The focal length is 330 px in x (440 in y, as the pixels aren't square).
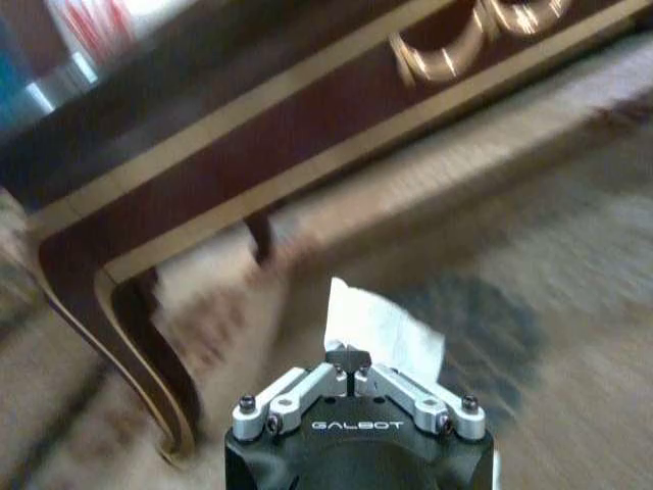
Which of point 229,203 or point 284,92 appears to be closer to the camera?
point 284,92

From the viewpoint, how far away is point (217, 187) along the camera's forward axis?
0.456 m

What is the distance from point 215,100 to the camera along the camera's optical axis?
1.349 ft

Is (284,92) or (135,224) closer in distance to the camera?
(284,92)

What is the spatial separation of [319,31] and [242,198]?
194mm

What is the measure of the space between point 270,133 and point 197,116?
9.3 centimetres

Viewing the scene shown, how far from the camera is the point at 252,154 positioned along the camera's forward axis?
439mm

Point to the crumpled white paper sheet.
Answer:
[380, 325]

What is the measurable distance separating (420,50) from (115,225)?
1.506 feet

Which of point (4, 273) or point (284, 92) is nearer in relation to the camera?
point (284, 92)

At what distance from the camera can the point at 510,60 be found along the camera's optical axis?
0.410m

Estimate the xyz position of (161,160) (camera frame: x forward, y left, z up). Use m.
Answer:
(0.443, 0.226, 0.090)

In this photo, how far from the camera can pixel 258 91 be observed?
407 millimetres

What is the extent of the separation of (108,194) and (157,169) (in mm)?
82

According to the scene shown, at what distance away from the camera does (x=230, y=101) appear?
412 mm

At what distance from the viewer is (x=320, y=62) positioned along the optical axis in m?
0.396

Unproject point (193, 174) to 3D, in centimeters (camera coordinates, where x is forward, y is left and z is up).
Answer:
(45.0, 18.6, 7.8)

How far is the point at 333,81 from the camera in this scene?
0.405 m
